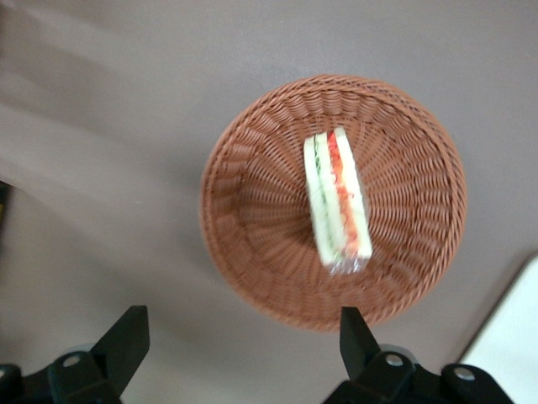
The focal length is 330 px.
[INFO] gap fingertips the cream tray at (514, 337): 44.7 cm
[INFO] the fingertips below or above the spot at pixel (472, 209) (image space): Below
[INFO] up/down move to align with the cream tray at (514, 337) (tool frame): Down 16.4 cm
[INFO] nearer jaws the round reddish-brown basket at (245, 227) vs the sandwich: The sandwich
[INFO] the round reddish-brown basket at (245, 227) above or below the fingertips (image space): Above
